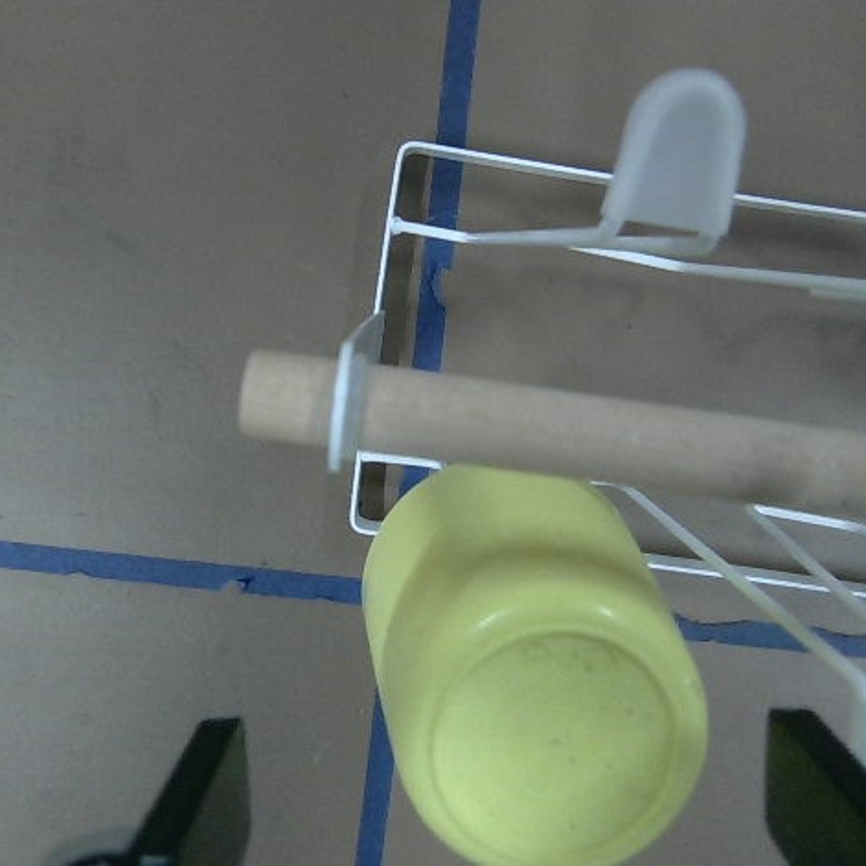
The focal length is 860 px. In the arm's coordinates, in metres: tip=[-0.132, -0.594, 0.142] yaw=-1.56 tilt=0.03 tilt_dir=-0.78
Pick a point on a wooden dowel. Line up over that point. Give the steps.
Wooden dowel: pixel (420, 414)
Spot straight below the gripper: (500, 732)
Offset right in the image: about -0.013 m
Offset up in the image: about 0.062 m
Image right, in the arm's axes = (cos(yaw), sin(yaw)) = (cos(-1.56), sin(-1.56)) = (0.011, -1.000)
Image up, in the arm's axes = (-sin(yaw), cos(yaw)) = (1.000, 0.011)
Move = offset right * image right + offset up * image up = -0.013 * (0.011, -1.000) + 0.062 * (1.000, 0.011) = (0.062, 0.014) m
New position = tip + move = (-0.132, -0.594) + (0.062, 0.014) = (-0.070, -0.580) m
Length of the move = sqrt(0.062^2 + 0.014^2) = 0.064 m
Lined up before the move (within 0.02 m)? 0.064 >= 0.02, so no
